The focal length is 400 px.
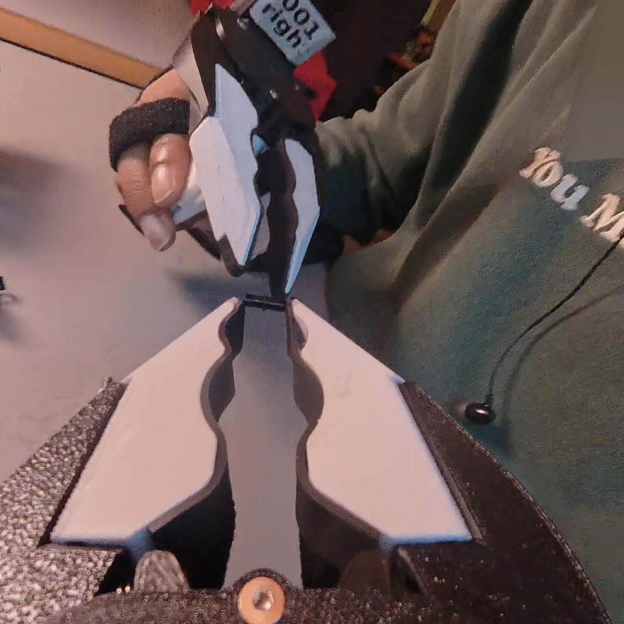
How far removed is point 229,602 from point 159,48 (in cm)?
77.2

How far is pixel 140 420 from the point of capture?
0.263ft

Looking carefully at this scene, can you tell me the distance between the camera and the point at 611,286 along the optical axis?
203 mm

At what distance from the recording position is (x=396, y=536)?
0.205ft

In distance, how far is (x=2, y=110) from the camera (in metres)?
0.368

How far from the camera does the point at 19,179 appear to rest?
0.303m

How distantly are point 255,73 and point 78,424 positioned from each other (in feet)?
0.629

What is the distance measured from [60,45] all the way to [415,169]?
47.0 centimetres

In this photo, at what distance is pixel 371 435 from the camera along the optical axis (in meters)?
0.082

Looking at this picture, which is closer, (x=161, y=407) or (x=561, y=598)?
(x=561, y=598)

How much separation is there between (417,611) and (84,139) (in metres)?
0.470

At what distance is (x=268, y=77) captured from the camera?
0.217 metres

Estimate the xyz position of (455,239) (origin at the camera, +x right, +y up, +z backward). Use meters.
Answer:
(0.093, 0.045, -0.285)

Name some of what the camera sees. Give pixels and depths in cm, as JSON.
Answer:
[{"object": "small black pin", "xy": [263, 302], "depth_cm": 18.0}]

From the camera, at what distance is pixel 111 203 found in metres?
0.335

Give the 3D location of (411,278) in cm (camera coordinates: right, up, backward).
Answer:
(7.0, 2.1, -30.5)
